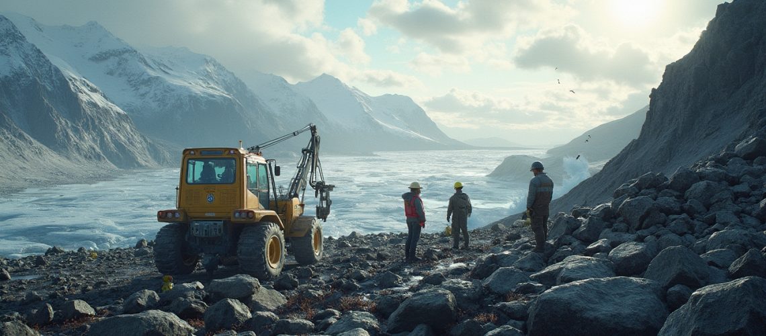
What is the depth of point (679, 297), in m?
5.188
